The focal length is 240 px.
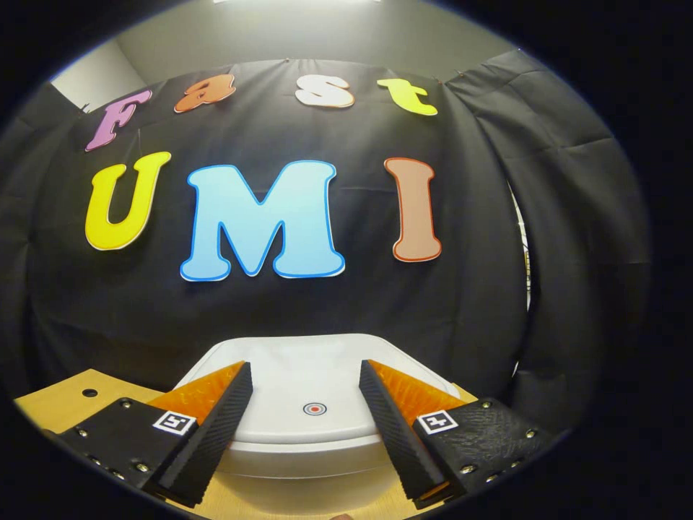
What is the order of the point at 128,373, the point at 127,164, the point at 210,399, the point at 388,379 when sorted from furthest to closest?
1. the point at 127,164
2. the point at 128,373
3. the point at 388,379
4. the point at 210,399

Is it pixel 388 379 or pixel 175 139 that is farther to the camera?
pixel 175 139

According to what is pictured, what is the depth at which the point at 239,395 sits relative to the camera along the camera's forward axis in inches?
4.10

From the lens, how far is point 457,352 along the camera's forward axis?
1.907 feet

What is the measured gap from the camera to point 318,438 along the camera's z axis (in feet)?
0.302

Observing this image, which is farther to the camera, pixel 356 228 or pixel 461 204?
pixel 461 204

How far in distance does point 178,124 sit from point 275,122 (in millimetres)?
304

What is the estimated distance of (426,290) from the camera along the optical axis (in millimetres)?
561

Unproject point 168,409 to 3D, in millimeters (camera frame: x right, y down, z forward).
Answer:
(-78, 80, 59)

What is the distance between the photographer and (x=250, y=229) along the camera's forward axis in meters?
0.428

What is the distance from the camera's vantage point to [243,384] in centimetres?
11.7

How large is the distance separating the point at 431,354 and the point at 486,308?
8.77 inches

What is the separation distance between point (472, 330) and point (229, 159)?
0.833 metres

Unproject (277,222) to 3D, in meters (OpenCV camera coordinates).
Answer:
(-0.138, -0.089, 0.443)

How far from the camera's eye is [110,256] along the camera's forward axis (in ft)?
1.102

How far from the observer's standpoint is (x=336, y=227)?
1.577 ft

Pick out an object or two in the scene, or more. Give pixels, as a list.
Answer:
- white desktop bin (304, 462)

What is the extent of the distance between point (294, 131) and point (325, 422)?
634 millimetres
